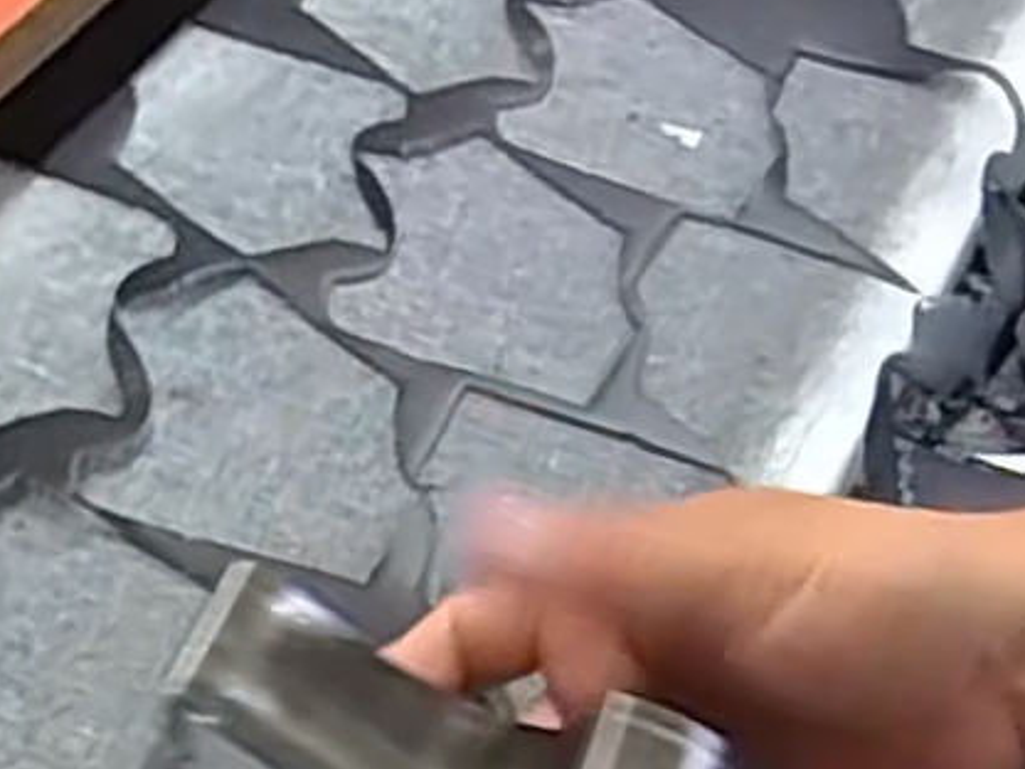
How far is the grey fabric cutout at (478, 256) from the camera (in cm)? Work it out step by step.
Edges: (335, 289), (607, 370)
Physical size ≈ 10.4 cm
Size in pixels = √((607 - 335)² + (370 - 289)²) = 284 px
Focal length ≈ 1700 px
Distance = focal length · physical size / size in pixels = 1700 · 10.4 / 284 = 62.3 cm
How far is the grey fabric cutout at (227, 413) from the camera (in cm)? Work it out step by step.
Edges: (91, 476), (382, 554)
Physical size ≈ 10.2 cm
Size in pixels = √((382 - 91)² + (554 - 476)²) = 301 px
Distance = focal length · physical size / size in pixels = 1700 · 10.2 / 301 = 57.6 cm
